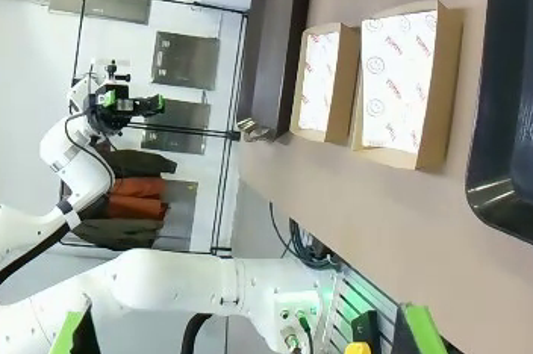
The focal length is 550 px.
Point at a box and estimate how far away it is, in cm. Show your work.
Position in the image: (418, 115)
Endpoints: (397, 167), (414, 3)
Size in the image = sqrt((414 - 397)^2 + (167 - 3)^2) = 165 px
Real size ≈ 15.3 cm
Distance from the camera = focal length * real size / size in the image = 550 * 15.3 / 165 = 51.0 cm
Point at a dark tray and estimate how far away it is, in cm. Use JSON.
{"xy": [267, 47], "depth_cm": 101.1}
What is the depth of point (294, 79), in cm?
83.6
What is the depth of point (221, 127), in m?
4.484
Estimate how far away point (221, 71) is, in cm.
445.1
